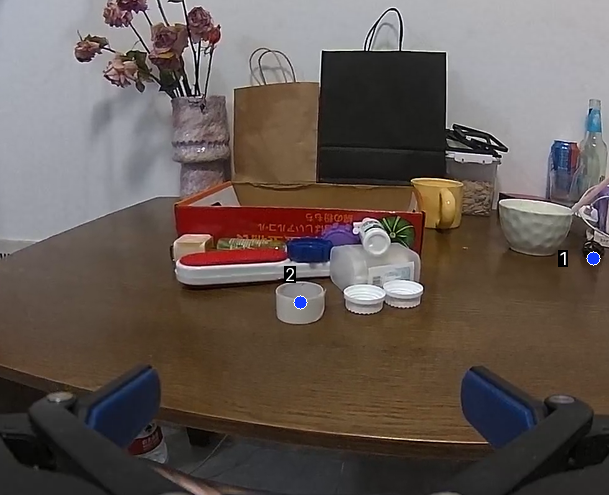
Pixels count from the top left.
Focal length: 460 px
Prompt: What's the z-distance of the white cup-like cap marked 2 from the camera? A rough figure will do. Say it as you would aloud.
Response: Forty-two centimetres.

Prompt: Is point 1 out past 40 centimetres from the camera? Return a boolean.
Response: True

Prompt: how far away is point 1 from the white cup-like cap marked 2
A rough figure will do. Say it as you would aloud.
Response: Forty-eight centimetres.

